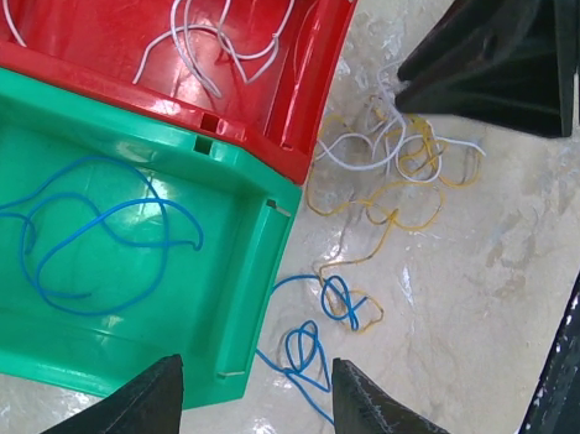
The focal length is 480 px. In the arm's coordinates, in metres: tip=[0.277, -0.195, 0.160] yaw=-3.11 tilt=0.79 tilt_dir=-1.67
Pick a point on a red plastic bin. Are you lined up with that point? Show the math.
Red plastic bin: pixel (85, 37)
Spot straight below the gripper: (238, 325)
Offset right in the image ≈ -0.081 m
Offset up in the image ≈ 0.156 m
Image right, in the arm's axes = (cos(yaw), sin(yaw)) = (cos(-3.11), sin(-3.11)) = (-1.000, -0.032)
Image up, in the arm's axes = (-sin(yaw), cos(yaw)) = (0.032, -1.000)
Move = offset right · image right + offset up · image up = -0.081 · (-1.000, -0.032) + 0.156 · (0.032, -1.000) = (0.086, -0.153) m
New position = tip + move = (0.277, -0.195) + (0.086, -0.153) = (0.363, -0.348) m
Distance to move = √(0.086² + (-0.153)²) = 0.176 m
Lined up (within 0.02 m)? 0.176 ≥ 0.02, so no
